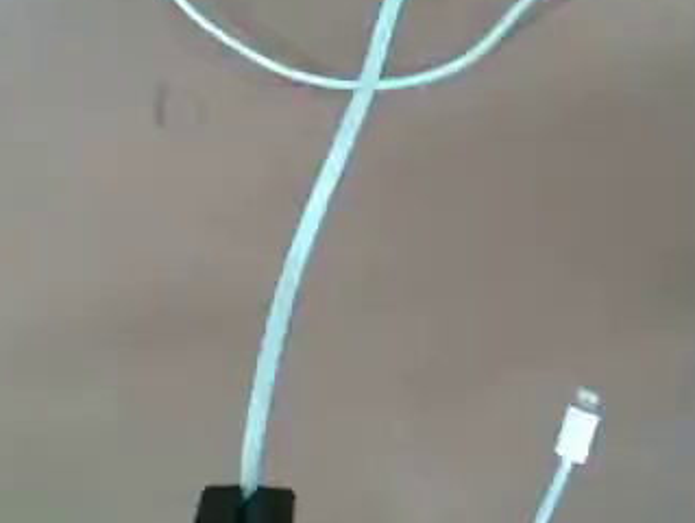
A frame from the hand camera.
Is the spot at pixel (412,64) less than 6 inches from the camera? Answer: No
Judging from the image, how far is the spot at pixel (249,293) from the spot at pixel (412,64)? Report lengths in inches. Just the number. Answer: 5.4
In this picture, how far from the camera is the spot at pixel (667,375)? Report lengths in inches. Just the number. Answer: 16.3
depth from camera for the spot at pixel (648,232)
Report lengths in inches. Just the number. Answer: 15.5
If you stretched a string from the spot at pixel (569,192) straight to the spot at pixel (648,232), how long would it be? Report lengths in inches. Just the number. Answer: 1.6
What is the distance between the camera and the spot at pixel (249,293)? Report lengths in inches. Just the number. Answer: 16.8
